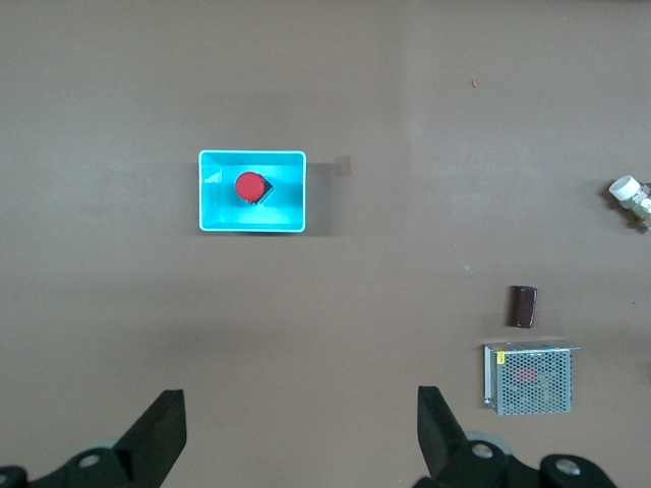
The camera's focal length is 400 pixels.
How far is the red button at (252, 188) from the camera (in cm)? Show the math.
Actual size ≈ 4.0 cm
Endpoints: (239, 176), (261, 197)
Size in the image = √((261 - 239)² + (197 - 176)²) = 30 px
Distance from the camera = focal length · actual size / size in the image = 400 · 4.0 / 30 = 53.3 cm
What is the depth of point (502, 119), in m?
0.585
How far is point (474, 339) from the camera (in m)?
0.611
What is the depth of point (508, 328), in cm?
61.0
